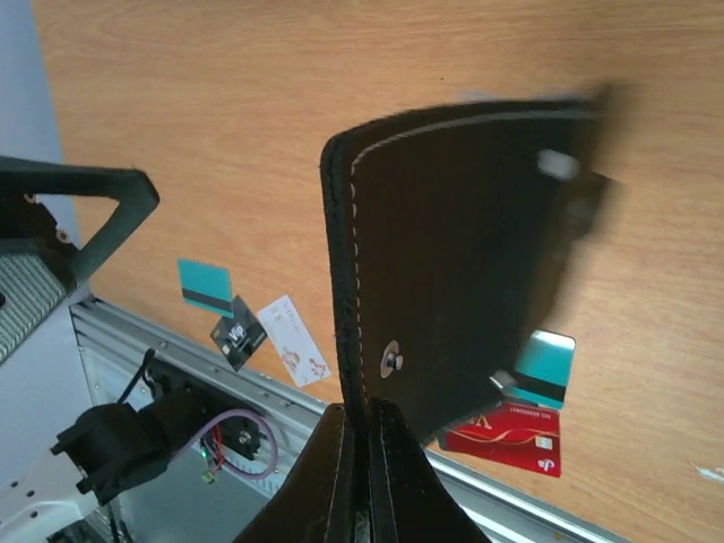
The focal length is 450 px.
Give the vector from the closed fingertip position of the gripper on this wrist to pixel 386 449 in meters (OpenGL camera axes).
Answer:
(0.004, 0.005, 0.024)

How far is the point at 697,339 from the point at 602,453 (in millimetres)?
98

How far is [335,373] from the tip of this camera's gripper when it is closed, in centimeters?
31.8

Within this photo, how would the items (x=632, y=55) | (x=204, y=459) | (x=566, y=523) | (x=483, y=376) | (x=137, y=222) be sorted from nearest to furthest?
(x=483, y=376) → (x=137, y=222) → (x=632, y=55) → (x=566, y=523) → (x=204, y=459)

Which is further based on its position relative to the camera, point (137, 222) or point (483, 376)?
point (137, 222)

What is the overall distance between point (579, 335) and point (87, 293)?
694 mm

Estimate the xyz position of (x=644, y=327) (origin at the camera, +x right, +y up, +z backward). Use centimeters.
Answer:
(16.3, -3.4, -25.1)

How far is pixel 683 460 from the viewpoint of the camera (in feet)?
0.85

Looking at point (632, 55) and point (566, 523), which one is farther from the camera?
point (566, 523)

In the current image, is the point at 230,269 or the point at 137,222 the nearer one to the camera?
the point at 137,222

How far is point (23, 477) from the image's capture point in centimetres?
40.0

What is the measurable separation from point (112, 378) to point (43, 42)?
0.47 metres

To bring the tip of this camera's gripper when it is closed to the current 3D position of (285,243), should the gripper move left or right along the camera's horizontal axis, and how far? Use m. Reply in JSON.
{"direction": "left", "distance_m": 0.065}

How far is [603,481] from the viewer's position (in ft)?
0.96

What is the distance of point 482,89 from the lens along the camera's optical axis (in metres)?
0.26

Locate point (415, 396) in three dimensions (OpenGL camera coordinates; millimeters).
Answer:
(15, -33, -114)

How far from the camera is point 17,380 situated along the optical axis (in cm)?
65.6

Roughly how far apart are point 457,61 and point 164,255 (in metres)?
0.39

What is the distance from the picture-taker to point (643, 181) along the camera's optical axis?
0.759ft

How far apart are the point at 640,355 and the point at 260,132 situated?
0.32m

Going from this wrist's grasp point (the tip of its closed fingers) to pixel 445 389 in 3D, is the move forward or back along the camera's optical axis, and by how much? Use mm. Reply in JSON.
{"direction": "forward", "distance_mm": 31}

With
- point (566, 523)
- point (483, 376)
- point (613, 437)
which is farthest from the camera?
point (566, 523)

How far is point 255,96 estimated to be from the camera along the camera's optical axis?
1.192ft

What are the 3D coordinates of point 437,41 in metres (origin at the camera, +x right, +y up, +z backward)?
(0.048, 0.139, -0.270)

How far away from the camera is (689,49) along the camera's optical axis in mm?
206

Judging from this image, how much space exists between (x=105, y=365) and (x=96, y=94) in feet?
1.34

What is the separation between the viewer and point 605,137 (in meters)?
0.23
